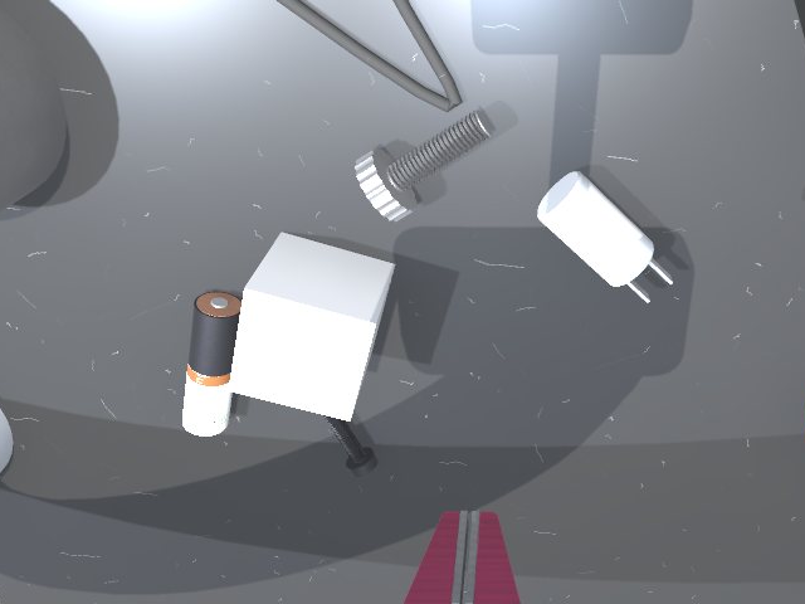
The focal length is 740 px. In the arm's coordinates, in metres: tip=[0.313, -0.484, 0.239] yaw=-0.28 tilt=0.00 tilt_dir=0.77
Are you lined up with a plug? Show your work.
Plug: pixel (598, 232)
Spot straight below the gripper: (498, 173)
Gap right in the image ≈ 0.040 m
Gap up in the image ≈ -0.015 m
Image right, in the arm's axes = (cos(yaw), sin(yaw)) = (cos(-0.28), sin(-0.28)) = (0.961, -0.276)
Image up, in the arm's axes = (-sin(yaw), cos(yaw)) = (0.276, 0.961)
Move = gap right · image right + gap up · image up = 0.040 · (0.961, -0.276) + (-0.015) · (0.276, 0.961) = (0.034, -0.025) m
Goal = tip + move = (0.313, -0.484) + (0.034, -0.025) = (0.347, -0.509) m
Distance to move = √(0.034² + (-0.025)²) = 0.042 m
Lined up (within 0.02 m)? 0.042 ≥ 0.02, so no
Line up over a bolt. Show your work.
Bolt: pixel (400, 175)
Spot straight below the gripper: (498, 173)
Gap right in the image ≈ -0.037 m
Gap up in the image ≈ 0.007 m
Image right, in the arm's axes = (cos(yaw), sin(yaw)) = (cos(-0.28), sin(-0.28)) = (0.961, -0.276)
Image up, in the arm's axes = (-sin(yaw), cos(yaw)) = (0.276, 0.961)
Move = gap right · image right + gap up · image up = -0.037 · (0.961, -0.276) + 0.007 · (0.276, 0.961) = (-0.034, 0.017) m
Goal = tip + move = (0.313, -0.484) + (-0.034, 0.017) = (0.279, -0.467) m
Distance to move = √((-0.034)² + 0.017²) = 0.038 m
Already lined up (within 0.02 m)? 0.038 ≥ 0.02, so no
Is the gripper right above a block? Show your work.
Block: pixel (310, 326)
Spot straight below the gripper: (498, 173)
Gap right in the image ≈ -0.072 m
Gap up in the image ≈ -0.043 m
Image right, in the arm's axes = (cos(yaw), sin(yaw)) = (cos(-0.28), sin(-0.28)) = (0.961, -0.276)
Image up, in the arm's axes = (-sin(yaw), cos(yaw)) = (0.276, 0.961)
Move = gap right · image right + gap up · image up = -0.072 · (0.961, -0.276) + (-0.043) · (0.276, 0.961) = (-0.081, -0.021) m
Goal = tip + move = (0.313, -0.484) + (-0.081, -0.021) = (0.232, -0.505) m
Distance to move = √((-0.081)² + (-0.021)²) = 0.084 m
Lined up (within 0.02 m)? 0.084 ≥ 0.02, so no
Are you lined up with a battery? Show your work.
Battery: pixel (210, 363)
Spot straight below the gripper: (498, 173)
Gap right in the image ≈ -0.129 m
Gap up in the image ≈ -0.082 m
Image right, in the arm's axes = (cos(yaw), sin(yaw)) = (cos(-0.28), sin(-0.28)) = (0.961, -0.276)
Image up, in the arm's axes = (-sin(yaw), cos(yaw)) = (0.276, 0.961)
Move = gap right · image right + gap up · image up = -0.129 · (0.961, -0.276) + (-0.082) · (0.276, 0.961) = (-0.147, -0.043) m
Goal = tip + move = (0.313, -0.484) + (-0.147, -0.043) = (0.166, -0.527) m
Distance to move = √((-0.147)² + (-0.043)²) = 0.153 m
Lined up (within 0.02 m)? 0.153 ≥ 0.02, so no
